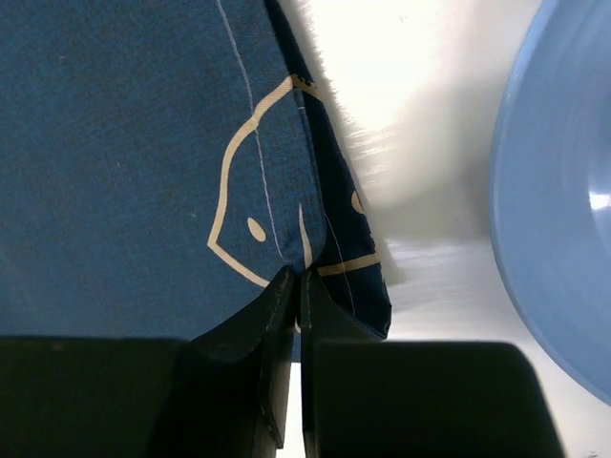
> the placemat @ (124, 144) or the spot at pixel (145, 273) nearer to camera
A: the placemat @ (124, 144)
B: the spot at pixel (145, 273)
A
> the spot at pixel (198, 329) or the spot at pixel (566, 313) nearer to camera
A: the spot at pixel (198, 329)
B: the spot at pixel (566, 313)
B
> the spot at pixel (4, 162) or the spot at pixel (428, 240) nearer to camera
A: the spot at pixel (4, 162)
B: the spot at pixel (428, 240)
B
